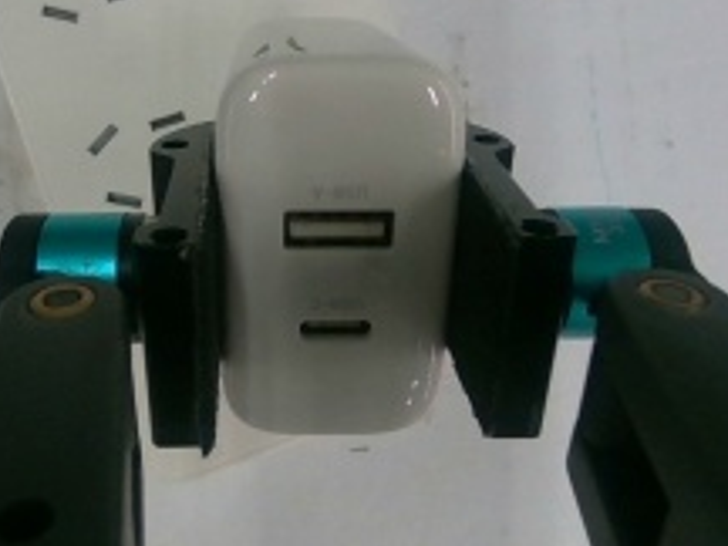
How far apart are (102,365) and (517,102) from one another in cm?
16.8

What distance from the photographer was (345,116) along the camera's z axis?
8.6cm

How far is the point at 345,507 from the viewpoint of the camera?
0.658ft

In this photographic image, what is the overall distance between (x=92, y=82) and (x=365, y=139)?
0.09 meters

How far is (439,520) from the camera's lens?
8.19 inches

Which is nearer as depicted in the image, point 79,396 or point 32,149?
point 79,396

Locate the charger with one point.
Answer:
(328,261)

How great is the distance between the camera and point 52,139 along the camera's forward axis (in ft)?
0.48

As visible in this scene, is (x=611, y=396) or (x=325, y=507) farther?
(x=325, y=507)

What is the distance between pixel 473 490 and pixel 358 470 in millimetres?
33

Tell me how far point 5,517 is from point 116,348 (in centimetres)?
1.9

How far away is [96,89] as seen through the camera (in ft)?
0.49

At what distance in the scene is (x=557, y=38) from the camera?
21.0 centimetres

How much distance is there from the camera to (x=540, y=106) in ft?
0.69

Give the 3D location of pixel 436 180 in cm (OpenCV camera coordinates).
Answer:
(0.9, -1.1, 9.1)

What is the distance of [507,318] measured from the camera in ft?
0.28

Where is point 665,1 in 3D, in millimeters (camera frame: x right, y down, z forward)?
(86, -78, 218)

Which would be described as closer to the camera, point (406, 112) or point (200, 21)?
point (406, 112)
